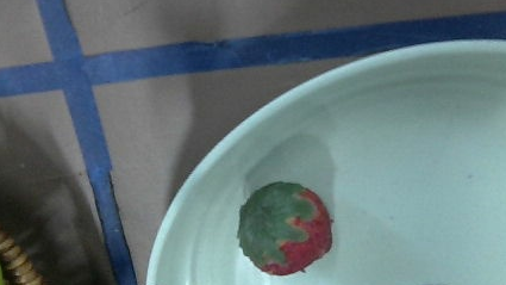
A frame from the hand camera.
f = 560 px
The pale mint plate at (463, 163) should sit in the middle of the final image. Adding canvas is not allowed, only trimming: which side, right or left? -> left
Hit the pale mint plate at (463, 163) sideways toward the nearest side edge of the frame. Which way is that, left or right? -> right
